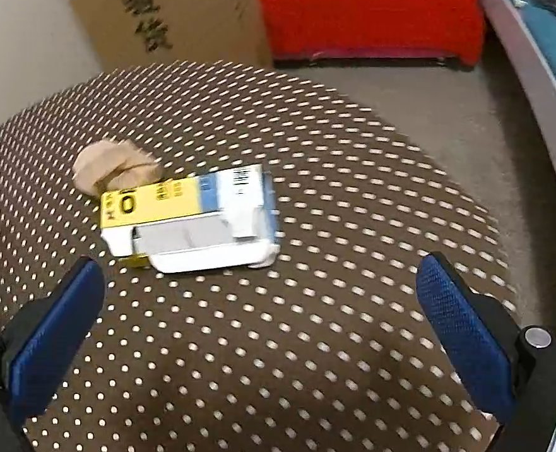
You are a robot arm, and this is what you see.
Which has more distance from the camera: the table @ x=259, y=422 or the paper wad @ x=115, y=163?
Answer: the paper wad
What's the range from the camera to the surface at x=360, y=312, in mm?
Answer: 201 mm
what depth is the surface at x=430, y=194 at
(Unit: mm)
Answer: 231 mm
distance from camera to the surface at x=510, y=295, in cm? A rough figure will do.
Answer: 19 cm
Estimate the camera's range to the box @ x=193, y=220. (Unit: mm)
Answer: 205 mm
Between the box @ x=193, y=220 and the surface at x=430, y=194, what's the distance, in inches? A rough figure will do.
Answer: 6 in
